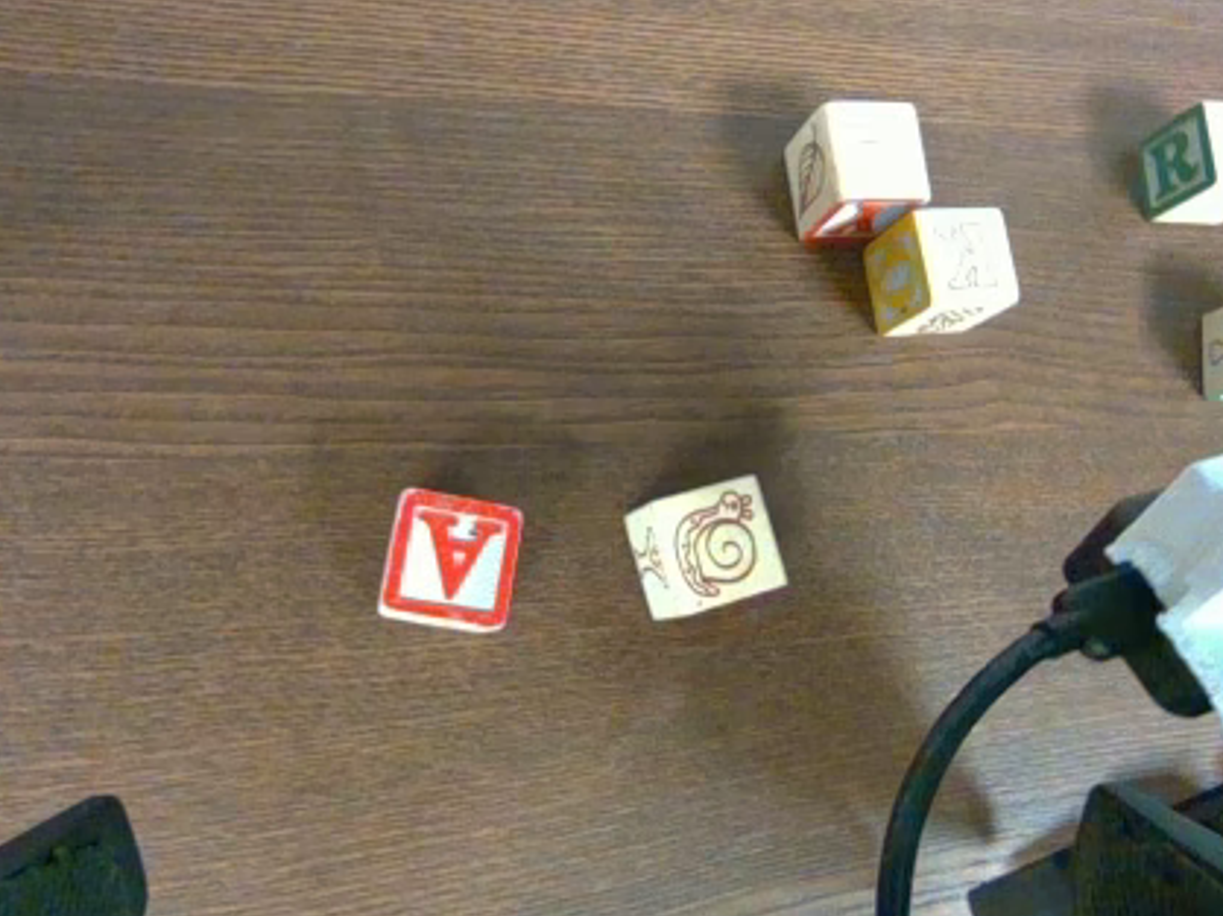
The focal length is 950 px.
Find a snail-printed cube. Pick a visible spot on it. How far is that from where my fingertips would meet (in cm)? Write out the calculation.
Where the fingertips would meet: at (603, 844), depth ≈ 9.5 cm
Snail-printed cube: at (700, 534), depth ≈ 24.4 cm
Forward = object depth - fingertip depth = 24.4 - 9.5 = 14.9 cm
Right of the fingertips ≈ 2.4 cm
Down from the fingertips ≈ -2.7 cm
Straight-line distance = √(forward² + right² + down²) = √(14.9² + 2.4² + (-2.7)²) = 15.3 cm
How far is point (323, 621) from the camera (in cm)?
24.7
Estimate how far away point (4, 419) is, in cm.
23.6
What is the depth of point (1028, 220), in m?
0.325
